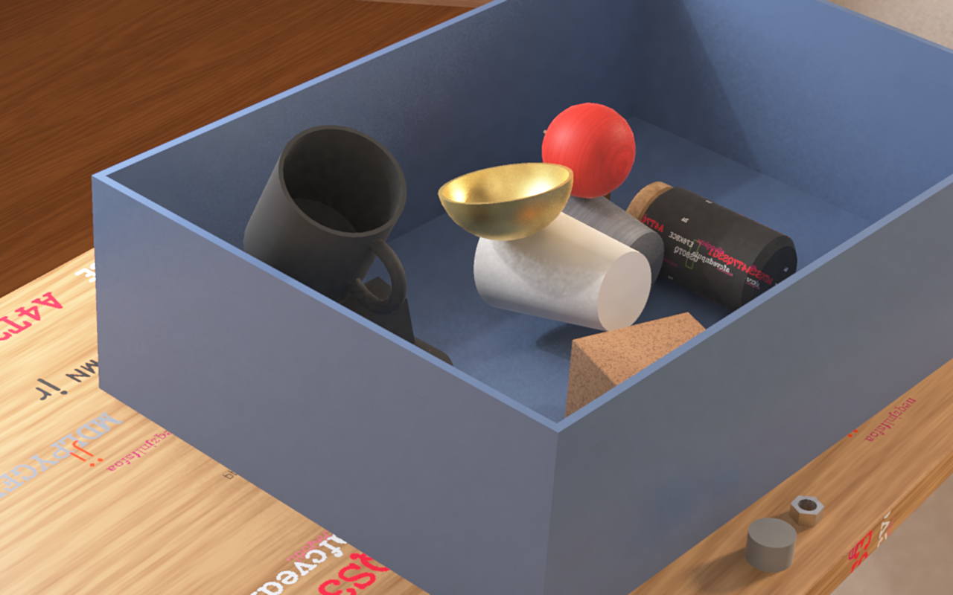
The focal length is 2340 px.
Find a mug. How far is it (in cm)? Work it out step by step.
Position in the image: (336, 198)
Opposite edges: (312, 289), (381, 145)
Size in pixels = √((381 − 312)² + (289 − 145)²) = 160 px
Real size ≈ 10.2 cm
Distance = focal length × real size ÷ size in pixels = 2340 × 10.2 ÷ 160 = 149.2 cm
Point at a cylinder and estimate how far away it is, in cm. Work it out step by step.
Position in the image: (770, 544)
Opposite edges: (766, 571), (774, 518)
Size in pixels = √((774 − 766)² + (571 − 518)²) = 54 px
Real size ≈ 3.6 cm
Distance = focal length × real size ÷ size in pixels = 2340 × 3.6 ÷ 54 = 156.0 cm
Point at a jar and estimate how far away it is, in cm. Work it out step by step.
Position in the image: (713, 246)
Opposite edges: (688, 290), (726, 208)
Size in pixels = √((726 − 688)² + (290 − 208)²) = 90 px
Real size ≈ 6.7 cm
Distance = focal length × real size ÷ size in pixels = 2340 × 6.7 ÷ 90 = 174.2 cm
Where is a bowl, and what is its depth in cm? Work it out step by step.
Position in the image: (508, 186)
Opposite edges: (447, 211), (570, 193)
Size in pixels = √((570 − 447)² + (211 − 193)²) = 124 px
Real size ≈ 8.5 cm
Distance = focal length × real size ÷ size in pixels = 2340 × 8.5 ÷ 124 = 160.4 cm
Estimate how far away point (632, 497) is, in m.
1.426
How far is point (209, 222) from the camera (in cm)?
164.0
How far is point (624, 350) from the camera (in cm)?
157.3
